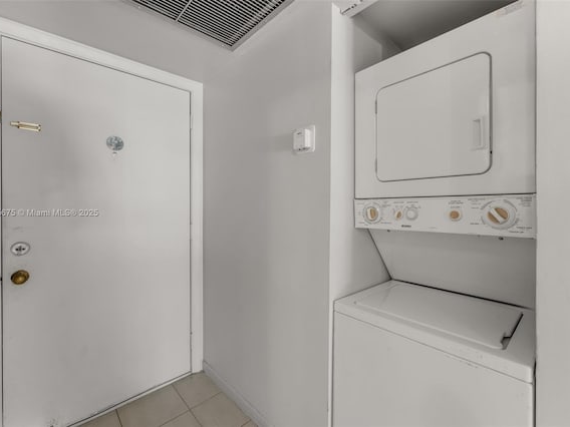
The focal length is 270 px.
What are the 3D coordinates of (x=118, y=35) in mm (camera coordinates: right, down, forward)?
(-988, -1061, 1629)

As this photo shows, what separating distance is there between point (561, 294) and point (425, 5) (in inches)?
52.3

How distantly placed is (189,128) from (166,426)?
2094 mm

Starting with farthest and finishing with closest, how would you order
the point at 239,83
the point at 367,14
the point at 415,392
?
the point at 239,83 > the point at 367,14 > the point at 415,392

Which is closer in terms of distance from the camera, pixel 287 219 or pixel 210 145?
pixel 287 219

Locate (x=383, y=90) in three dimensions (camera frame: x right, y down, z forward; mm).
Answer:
(475, -589, 1280)

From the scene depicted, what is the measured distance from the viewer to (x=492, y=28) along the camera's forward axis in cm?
96

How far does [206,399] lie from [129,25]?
8.08 ft

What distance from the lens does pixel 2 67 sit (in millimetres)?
1494

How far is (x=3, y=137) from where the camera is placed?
4.91 ft

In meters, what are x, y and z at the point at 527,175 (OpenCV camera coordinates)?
(0.81, -0.13, 0.89)

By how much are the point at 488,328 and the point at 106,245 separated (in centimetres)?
214

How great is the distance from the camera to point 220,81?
205 centimetres

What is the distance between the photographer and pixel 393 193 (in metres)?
1.25

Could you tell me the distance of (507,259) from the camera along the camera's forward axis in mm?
1145

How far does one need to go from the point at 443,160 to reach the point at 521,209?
32cm

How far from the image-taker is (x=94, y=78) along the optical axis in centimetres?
177

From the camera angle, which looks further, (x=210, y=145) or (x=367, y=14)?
(x=210, y=145)

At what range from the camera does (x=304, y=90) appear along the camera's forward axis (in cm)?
139

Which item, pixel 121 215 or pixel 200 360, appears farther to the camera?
pixel 200 360

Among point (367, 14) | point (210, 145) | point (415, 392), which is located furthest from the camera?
point (210, 145)

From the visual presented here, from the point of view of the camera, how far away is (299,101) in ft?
4.67

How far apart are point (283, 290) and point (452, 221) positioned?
92 centimetres
